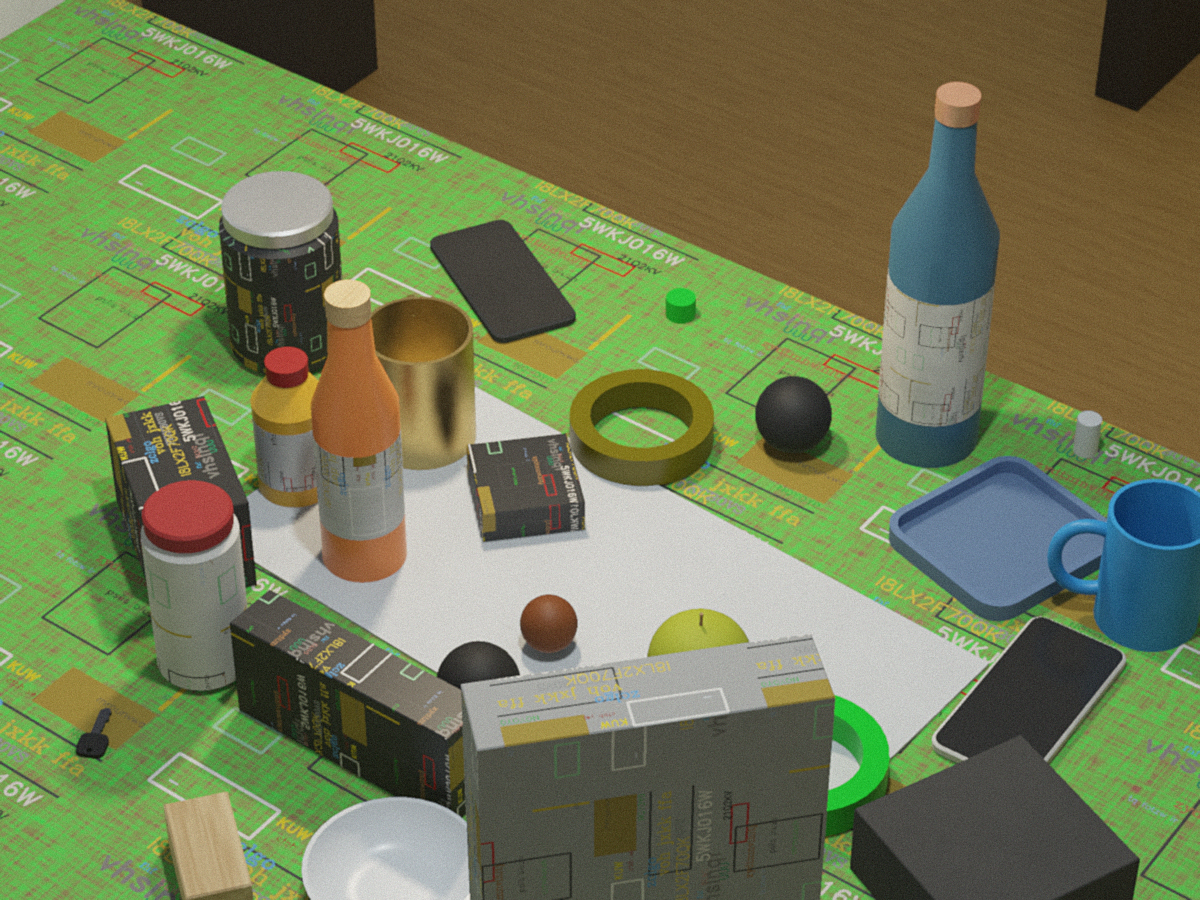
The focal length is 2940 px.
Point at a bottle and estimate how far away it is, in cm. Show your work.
Position in the image: (357, 446)
Edge pixels: (313, 434), (400, 428)
Size in the image = √((400 - 313)² + (434 - 428)²) = 87 px
Physical size ≈ 5.9 cm
Distance from the camera = focal length · physical size / size in the image = 2940 · 5.9 / 87 = 199.4 cm
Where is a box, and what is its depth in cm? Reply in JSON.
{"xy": [350, 701], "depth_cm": 187.8}
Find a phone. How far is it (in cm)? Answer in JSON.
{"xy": [1032, 692], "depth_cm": 196.9}
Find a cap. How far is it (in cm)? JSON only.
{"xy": [680, 305], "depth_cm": 227.8}
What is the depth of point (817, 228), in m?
3.869
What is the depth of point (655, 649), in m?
1.938
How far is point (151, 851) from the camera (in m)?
1.871
